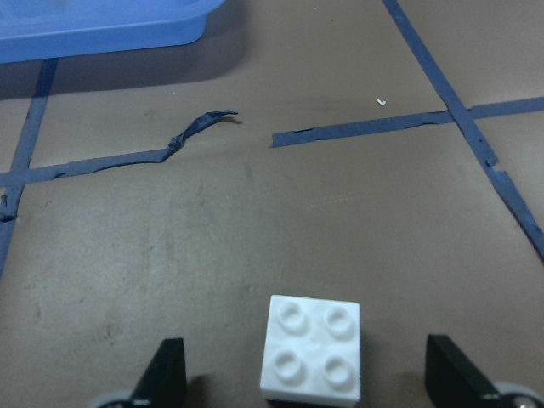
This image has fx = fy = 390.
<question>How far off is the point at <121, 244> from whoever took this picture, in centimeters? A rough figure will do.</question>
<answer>18 centimeters</answer>
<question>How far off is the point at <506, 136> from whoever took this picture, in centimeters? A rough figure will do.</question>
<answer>21 centimeters</answer>
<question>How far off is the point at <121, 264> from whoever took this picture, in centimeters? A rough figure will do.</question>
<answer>18 centimeters</answer>
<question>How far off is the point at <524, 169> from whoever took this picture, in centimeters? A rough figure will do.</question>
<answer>20 centimeters</answer>
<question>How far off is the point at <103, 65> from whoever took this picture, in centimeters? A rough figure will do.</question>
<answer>26 centimeters</answer>
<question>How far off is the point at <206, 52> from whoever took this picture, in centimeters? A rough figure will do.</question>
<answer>26 centimeters</answer>
